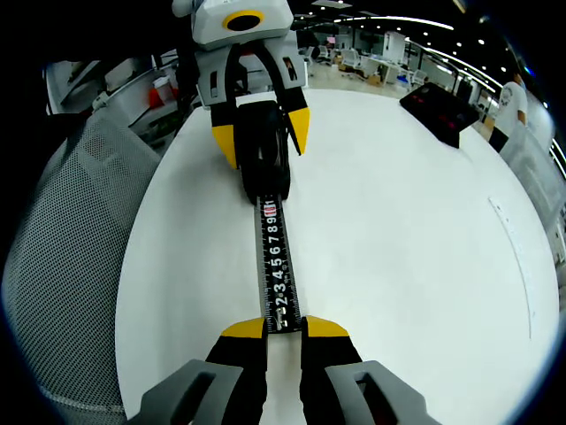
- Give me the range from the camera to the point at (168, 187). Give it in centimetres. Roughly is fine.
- 21 cm
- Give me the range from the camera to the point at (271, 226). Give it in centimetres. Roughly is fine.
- 16 cm
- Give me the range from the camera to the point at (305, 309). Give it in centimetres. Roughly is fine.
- 13 cm
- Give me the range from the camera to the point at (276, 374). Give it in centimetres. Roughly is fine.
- 10 cm
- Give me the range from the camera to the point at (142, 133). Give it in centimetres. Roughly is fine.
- 108 cm
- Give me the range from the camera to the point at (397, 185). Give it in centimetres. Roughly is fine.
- 19 cm
